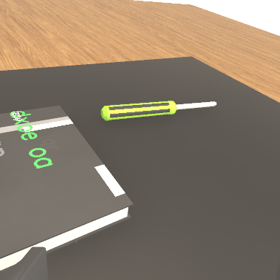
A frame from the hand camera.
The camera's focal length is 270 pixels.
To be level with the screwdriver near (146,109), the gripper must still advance 6.1 inches.
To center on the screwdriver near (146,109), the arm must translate left.
